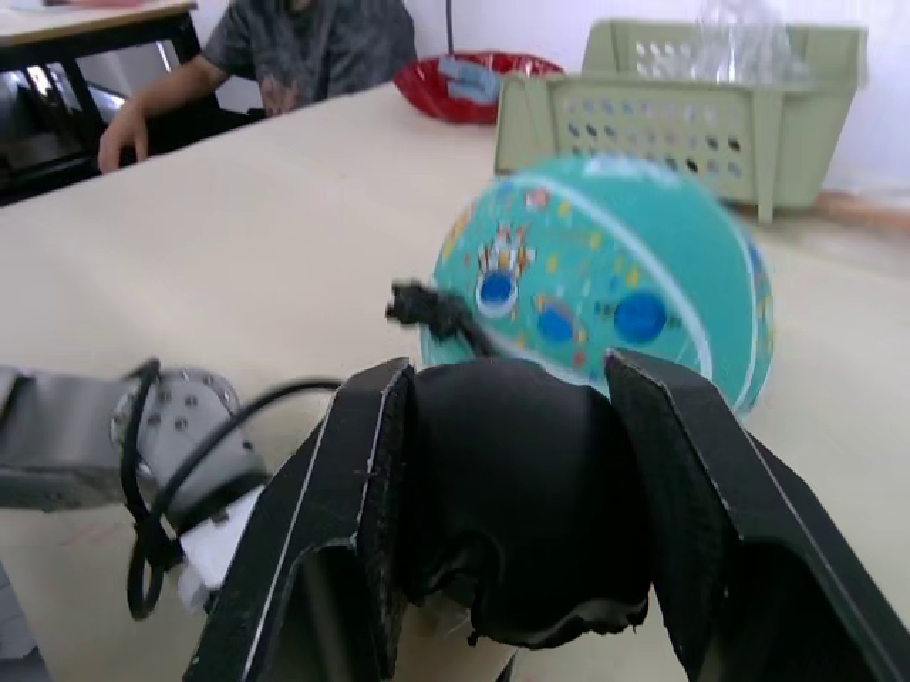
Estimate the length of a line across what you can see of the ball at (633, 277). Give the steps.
Physical size ≈ 15.4 cm
Opposite edges: (442, 249), (771, 298)
Apparent size = √((771 - 442)² + (298 - 249)²) = 333 px
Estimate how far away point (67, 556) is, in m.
0.300
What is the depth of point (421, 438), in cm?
8.2
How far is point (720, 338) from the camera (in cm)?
22.6
